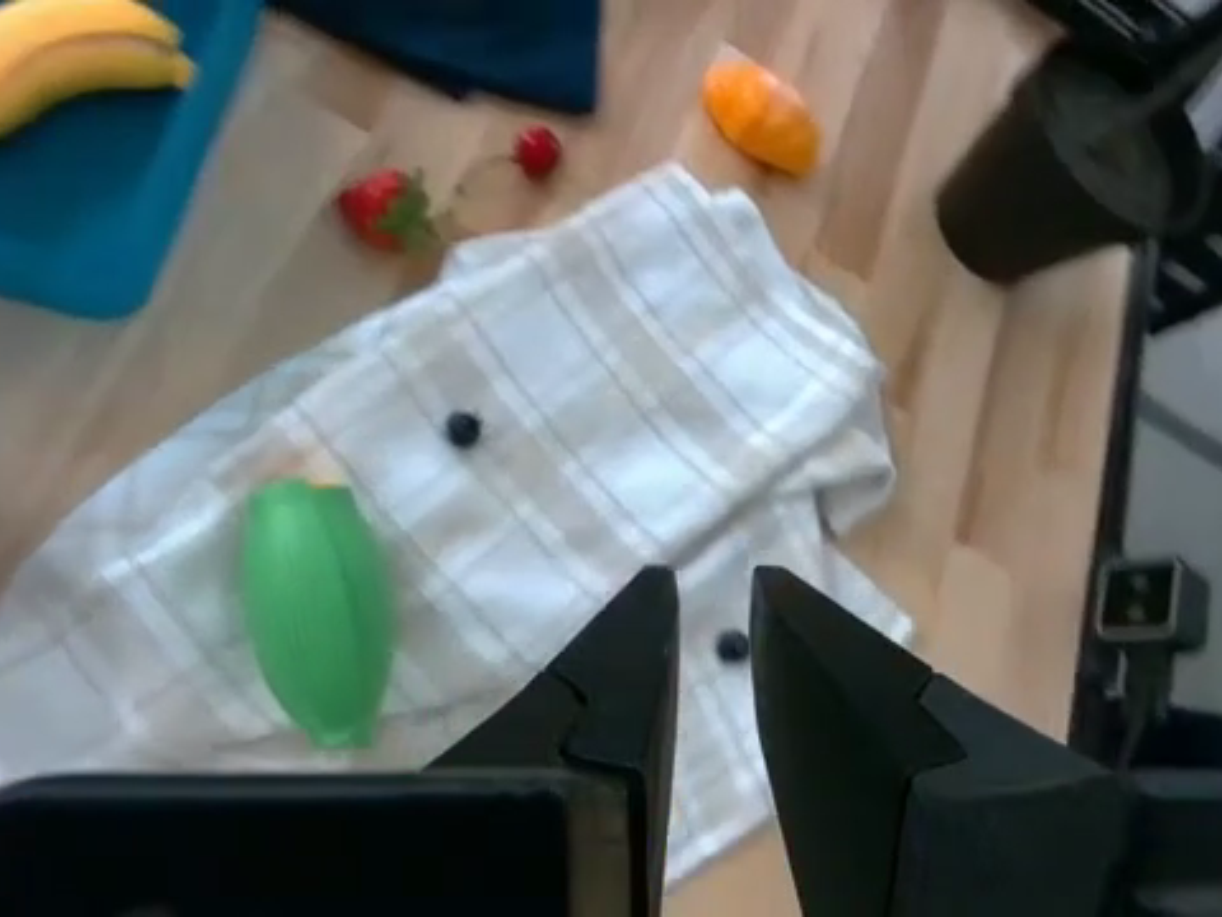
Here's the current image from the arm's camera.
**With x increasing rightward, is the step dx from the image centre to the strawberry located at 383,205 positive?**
no

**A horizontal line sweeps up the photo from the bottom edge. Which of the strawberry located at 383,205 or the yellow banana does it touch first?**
the strawberry

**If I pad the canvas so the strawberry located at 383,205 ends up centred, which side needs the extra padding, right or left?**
left

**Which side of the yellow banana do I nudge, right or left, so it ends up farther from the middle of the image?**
right

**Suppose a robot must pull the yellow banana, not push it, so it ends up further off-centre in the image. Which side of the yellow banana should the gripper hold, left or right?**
left

